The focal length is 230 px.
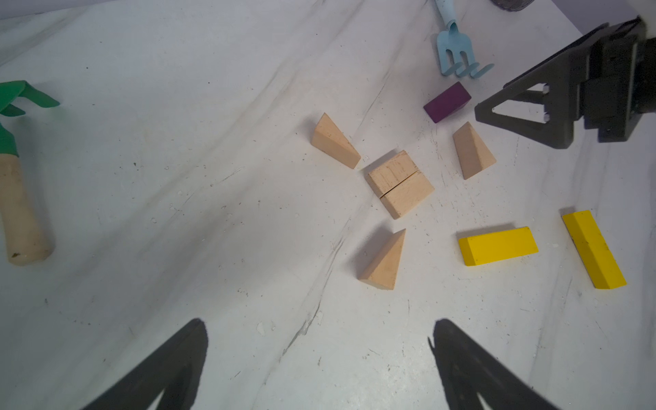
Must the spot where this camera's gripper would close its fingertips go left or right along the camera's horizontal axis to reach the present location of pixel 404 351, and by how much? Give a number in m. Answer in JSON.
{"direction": "right", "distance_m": 0.081}

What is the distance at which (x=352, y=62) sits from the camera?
33.0 cm

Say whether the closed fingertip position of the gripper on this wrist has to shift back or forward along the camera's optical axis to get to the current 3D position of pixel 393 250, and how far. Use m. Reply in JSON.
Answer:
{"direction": "forward", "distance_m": 0.131}

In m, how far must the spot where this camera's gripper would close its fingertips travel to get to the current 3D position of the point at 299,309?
0.138

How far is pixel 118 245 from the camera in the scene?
21.3cm

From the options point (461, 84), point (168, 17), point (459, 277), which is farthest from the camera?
point (461, 84)

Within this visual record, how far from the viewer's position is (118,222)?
21.9 centimetres

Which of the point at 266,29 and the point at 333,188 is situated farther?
the point at 266,29

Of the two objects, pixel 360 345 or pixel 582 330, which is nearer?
pixel 360 345

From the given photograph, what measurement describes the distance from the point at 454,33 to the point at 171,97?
16.98 inches

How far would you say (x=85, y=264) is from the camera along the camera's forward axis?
0.670 ft

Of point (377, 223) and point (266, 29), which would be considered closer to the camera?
point (377, 223)

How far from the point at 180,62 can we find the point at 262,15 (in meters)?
0.133

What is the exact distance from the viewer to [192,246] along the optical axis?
22.4cm

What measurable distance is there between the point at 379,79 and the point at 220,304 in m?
0.330

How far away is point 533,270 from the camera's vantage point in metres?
0.280

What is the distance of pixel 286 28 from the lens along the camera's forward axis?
0.328 m

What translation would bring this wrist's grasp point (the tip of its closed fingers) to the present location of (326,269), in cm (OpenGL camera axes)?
(0.4, -1.5, -14.3)

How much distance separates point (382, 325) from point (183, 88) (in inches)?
13.06

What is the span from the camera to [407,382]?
22.0 centimetres

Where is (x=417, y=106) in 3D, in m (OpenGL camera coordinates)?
(0.134, 0.127, -0.327)

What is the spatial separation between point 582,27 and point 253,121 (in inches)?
27.80

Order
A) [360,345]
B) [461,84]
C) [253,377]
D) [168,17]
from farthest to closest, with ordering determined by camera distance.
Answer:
[461,84] > [168,17] > [360,345] > [253,377]

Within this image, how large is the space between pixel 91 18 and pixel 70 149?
16.8 cm

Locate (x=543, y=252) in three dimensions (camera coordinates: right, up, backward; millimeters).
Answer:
(278, -60, -290)

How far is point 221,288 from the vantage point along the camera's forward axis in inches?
8.55

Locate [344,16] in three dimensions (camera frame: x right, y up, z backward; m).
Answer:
(0.034, 0.268, -0.356)
